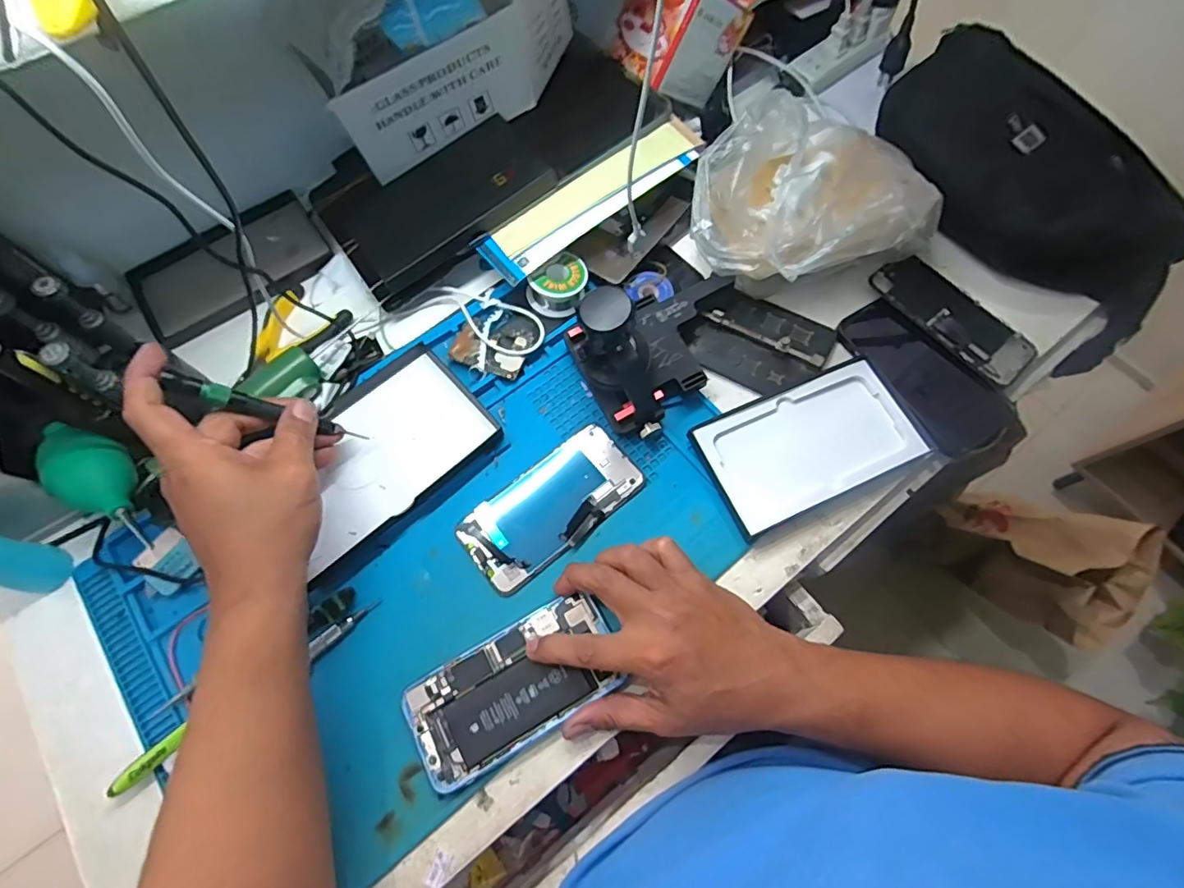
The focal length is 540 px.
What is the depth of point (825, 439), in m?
0.422
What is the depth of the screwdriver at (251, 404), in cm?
38.5
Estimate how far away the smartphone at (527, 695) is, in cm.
37.4
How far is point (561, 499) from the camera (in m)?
0.415
